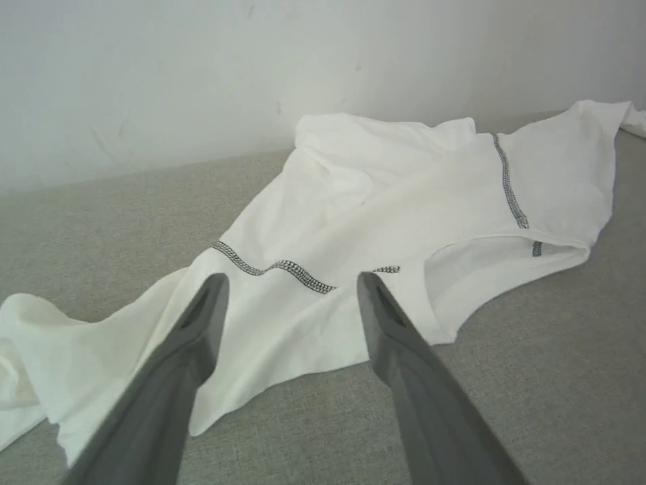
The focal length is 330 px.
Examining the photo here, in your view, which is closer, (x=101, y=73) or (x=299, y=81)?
(x=101, y=73)

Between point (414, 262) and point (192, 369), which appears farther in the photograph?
point (414, 262)

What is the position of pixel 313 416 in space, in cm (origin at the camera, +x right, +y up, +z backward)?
(-0.6, -9.8, -18.9)

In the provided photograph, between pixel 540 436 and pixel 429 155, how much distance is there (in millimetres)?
266

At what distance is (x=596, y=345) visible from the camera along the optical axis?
22.9 centimetres

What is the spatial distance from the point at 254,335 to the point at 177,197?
0.625 ft

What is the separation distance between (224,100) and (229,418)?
16.67 inches

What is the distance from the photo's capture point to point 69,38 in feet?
1.156

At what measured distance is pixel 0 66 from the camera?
347 millimetres

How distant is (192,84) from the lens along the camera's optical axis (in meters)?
0.436

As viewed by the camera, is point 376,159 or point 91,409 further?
point 376,159

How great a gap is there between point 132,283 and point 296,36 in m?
0.378

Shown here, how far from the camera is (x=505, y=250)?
27.1 cm

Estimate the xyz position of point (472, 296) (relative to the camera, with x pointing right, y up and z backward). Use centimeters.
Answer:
(10.7, -3.9, -24.6)

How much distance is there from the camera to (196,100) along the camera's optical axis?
1.483 ft

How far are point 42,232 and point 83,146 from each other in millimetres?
218

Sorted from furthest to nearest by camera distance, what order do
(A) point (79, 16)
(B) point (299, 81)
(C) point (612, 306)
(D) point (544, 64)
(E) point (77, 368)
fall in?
(D) point (544, 64) > (B) point (299, 81) > (A) point (79, 16) > (C) point (612, 306) > (E) point (77, 368)

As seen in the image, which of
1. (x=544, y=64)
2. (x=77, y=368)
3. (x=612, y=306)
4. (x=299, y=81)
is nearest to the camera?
(x=77, y=368)

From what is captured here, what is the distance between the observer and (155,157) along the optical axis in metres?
0.492

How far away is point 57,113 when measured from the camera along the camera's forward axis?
0.404m

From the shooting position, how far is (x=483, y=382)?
0.209m

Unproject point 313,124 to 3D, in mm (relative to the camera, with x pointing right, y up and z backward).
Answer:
(-11, 139, -387)

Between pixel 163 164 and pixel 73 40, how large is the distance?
19.2cm
